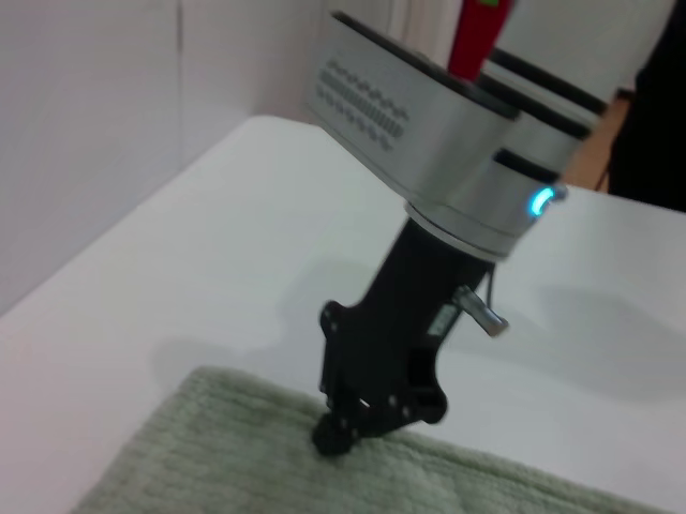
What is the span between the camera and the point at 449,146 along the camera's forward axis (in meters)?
0.24

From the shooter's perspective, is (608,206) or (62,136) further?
(608,206)

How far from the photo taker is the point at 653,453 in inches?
15.73

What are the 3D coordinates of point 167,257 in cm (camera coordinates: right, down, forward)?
(-13.1, -0.2, 51.1)

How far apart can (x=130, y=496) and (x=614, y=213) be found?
1.713ft

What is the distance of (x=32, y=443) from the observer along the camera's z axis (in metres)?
0.36

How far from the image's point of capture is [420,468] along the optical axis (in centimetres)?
36.1

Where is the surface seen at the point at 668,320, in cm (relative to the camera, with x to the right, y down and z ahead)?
(25.9, 4.8, 51.4)

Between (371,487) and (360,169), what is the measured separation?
1.277ft

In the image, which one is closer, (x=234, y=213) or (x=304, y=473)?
(x=304, y=473)

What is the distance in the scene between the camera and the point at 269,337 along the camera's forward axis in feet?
1.47

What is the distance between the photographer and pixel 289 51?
793mm

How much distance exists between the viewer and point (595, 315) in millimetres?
509

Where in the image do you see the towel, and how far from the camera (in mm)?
[215,462], 351 mm

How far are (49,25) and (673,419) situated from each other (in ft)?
1.53

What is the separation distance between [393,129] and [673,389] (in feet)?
1.04

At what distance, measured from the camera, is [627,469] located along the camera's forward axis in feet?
1.27

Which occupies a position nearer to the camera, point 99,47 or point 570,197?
point 99,47
